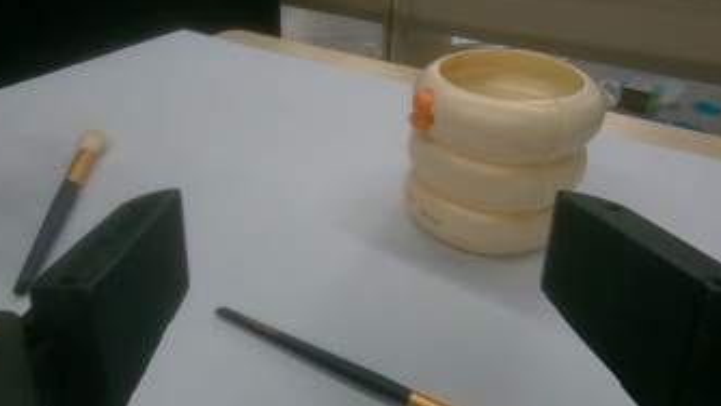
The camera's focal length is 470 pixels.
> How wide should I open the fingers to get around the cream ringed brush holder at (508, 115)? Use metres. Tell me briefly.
Close to 0.095 m.
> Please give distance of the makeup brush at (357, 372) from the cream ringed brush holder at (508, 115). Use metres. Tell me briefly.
Estimated: 0.140 m.
